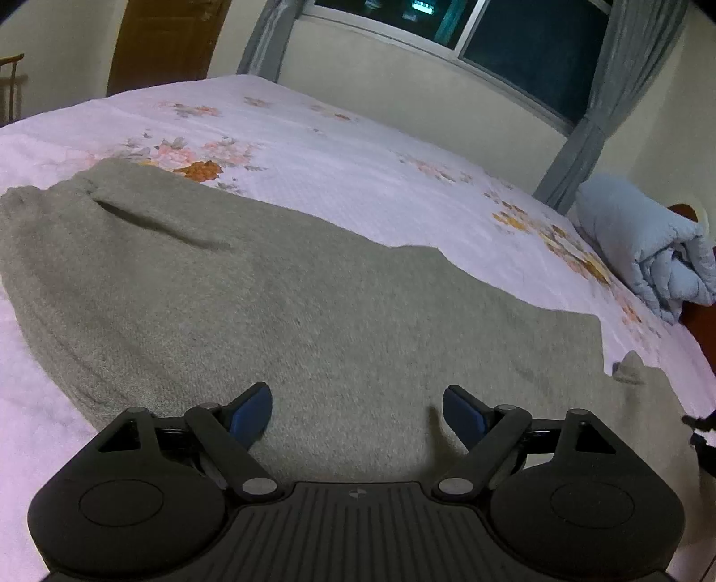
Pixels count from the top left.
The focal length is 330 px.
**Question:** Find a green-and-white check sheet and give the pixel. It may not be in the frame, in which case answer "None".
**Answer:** None

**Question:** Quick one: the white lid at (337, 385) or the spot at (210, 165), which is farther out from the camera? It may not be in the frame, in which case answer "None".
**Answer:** None

**Question:** Give the pixel coordinates of a floral bed sheet. It may not be in the frame, in which case answer "None".
**Answer:** (349, 178)

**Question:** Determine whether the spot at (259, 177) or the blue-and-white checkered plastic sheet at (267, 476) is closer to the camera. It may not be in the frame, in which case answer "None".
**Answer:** None

